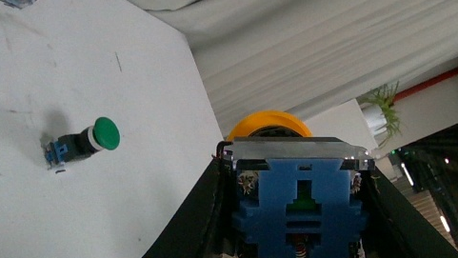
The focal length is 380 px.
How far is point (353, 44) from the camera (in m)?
1.384
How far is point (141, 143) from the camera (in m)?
0.605
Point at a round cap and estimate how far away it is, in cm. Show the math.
Position in the image: (105, 129)
Edge pixels: (95, 122), (117, 144)
Size in pixels = sqrt((117 - 95)^2 + (144 - 122)^2) = 31 px
True size ≈ 3.4 cm
Distance = focal length * true size / size in pixels = 380 * 3.4 / 31 = 41.7 cm
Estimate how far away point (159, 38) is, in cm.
89.0
